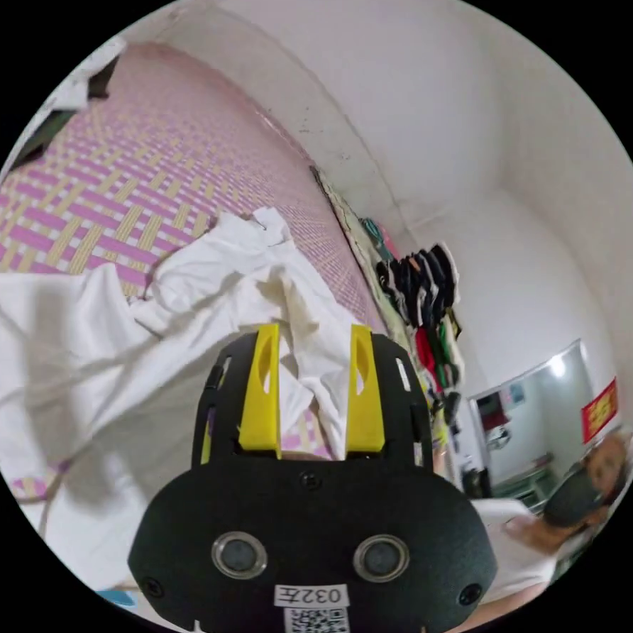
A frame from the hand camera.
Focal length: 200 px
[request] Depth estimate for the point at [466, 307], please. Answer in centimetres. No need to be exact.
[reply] 208 centimetres
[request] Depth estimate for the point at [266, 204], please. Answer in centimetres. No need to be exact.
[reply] 50 centimetres
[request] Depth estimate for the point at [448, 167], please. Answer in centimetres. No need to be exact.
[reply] 182 centimetres
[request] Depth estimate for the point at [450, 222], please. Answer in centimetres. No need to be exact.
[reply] 241 centimetres
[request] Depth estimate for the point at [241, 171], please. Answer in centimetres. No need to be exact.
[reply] 47 centimetres
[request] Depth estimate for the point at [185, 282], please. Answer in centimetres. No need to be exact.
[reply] 21 centimetres
